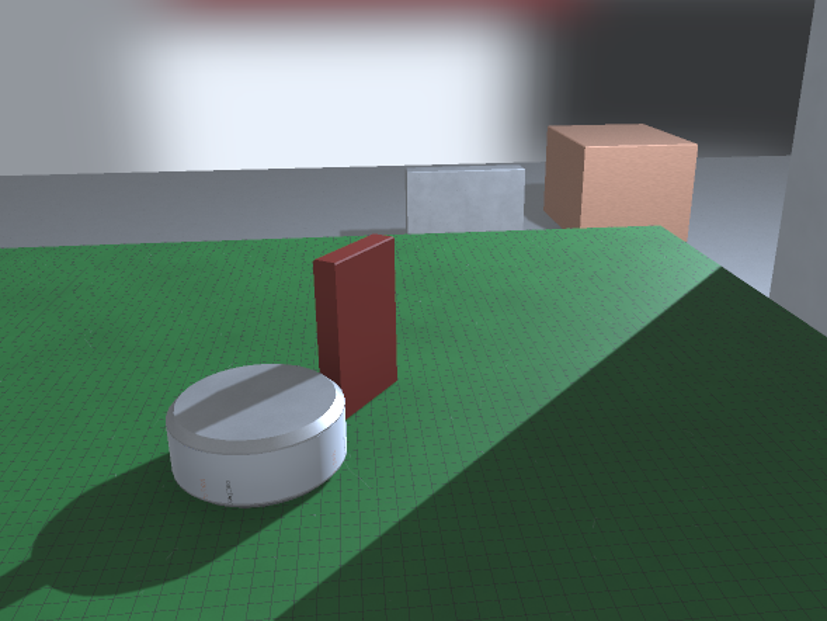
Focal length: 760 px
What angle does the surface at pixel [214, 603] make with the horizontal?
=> 0°
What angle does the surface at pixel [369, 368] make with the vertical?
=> 0°
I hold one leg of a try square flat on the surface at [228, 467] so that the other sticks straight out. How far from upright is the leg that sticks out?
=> 90°
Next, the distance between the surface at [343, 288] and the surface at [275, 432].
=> 9 cm
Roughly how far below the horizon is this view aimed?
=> 22°
